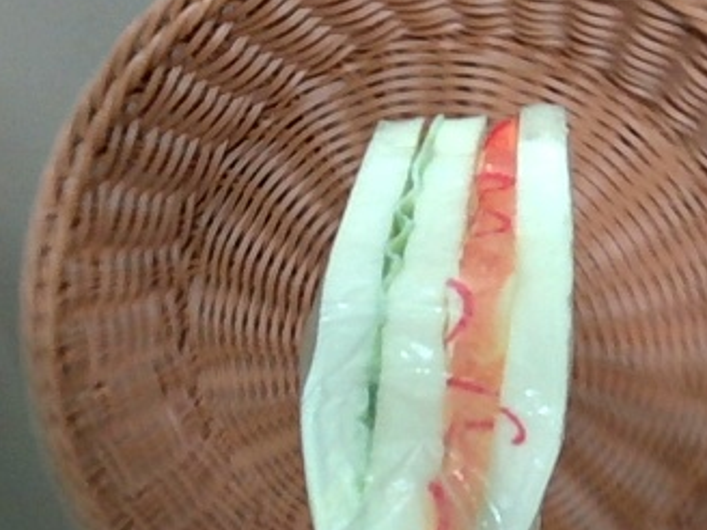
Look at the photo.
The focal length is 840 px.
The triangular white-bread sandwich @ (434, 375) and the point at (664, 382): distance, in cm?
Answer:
approx 17.3 centimeters
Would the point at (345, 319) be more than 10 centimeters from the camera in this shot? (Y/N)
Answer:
Y
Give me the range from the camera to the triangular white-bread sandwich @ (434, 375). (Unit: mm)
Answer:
I'd say 154 millimeters.
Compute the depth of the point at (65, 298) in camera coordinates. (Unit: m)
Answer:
It's about 0.310 meters away.
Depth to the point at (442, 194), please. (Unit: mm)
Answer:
Somewhere near 186 millimeters.
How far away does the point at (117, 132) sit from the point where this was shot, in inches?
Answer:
11.7 inches.
